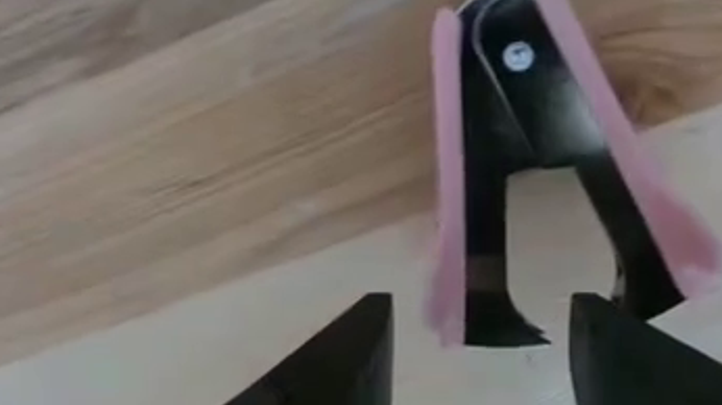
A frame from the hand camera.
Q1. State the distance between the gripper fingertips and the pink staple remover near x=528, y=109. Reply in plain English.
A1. The gap between the jaw tips and the pink staple remover near x=528, y=109 is about 35mm.

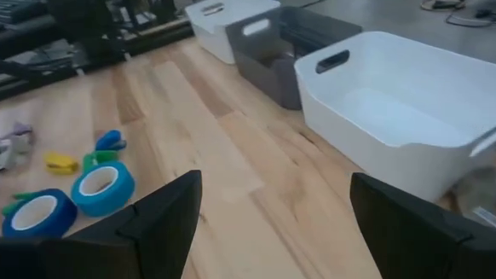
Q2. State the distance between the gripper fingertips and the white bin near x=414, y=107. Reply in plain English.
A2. The gap between the jaw tips and the white bin near x=414, y=107 is about 314mm.

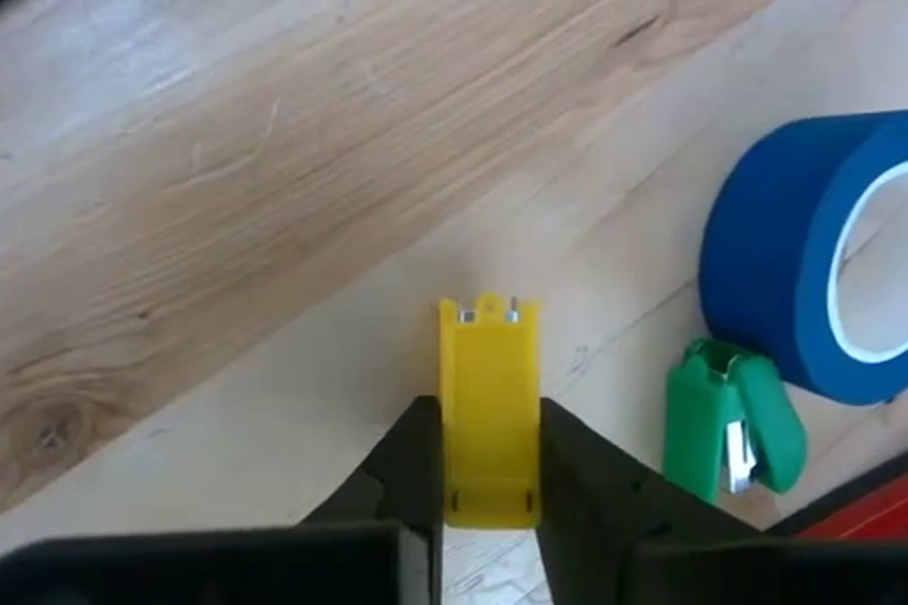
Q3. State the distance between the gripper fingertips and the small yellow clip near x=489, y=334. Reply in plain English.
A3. The gap between the jaw tips and the small yellow clip near x=489, y=334 is about 22mm.

